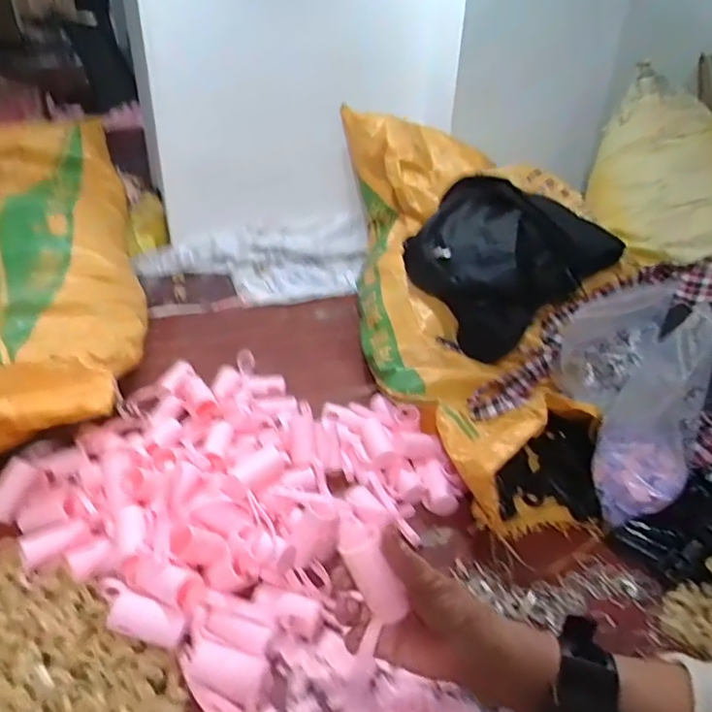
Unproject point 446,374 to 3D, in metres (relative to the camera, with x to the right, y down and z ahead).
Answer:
(0.123, 0.026, 0.739)

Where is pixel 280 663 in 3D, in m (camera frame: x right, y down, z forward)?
(-0.066, 0.270, 0.478)

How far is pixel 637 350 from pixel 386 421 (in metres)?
0.33

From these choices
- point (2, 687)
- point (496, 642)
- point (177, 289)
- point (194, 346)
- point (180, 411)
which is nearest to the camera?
point (496, 642)

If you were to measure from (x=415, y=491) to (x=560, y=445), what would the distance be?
210 mm

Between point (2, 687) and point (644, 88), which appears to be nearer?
point (2, 687)

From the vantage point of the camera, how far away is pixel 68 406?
1.877 feet

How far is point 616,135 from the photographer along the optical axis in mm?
1074

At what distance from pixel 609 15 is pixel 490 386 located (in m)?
0.97

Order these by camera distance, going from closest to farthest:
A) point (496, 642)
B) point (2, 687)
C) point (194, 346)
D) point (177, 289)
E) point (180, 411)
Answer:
point (496, 642)
point (2, 687)
point (180, 411)
point (194, 346)
point (177, 289)

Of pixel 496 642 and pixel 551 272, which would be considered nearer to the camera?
pixel 496 642

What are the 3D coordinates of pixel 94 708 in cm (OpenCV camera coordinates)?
(-19.9, 26.8, 41.3)

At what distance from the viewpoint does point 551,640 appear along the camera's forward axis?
0.36 metres

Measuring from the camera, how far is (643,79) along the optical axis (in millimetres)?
980

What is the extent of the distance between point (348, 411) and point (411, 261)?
249 millimetres

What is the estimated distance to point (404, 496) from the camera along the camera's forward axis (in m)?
0.64

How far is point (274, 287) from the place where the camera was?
1097 mm

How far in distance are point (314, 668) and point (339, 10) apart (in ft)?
3.56

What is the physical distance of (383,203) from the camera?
107.5cm

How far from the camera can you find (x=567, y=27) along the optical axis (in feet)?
4.27

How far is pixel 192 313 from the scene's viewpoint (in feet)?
3.33

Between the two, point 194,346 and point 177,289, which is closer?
point 194,346

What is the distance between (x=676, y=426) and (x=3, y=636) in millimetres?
677
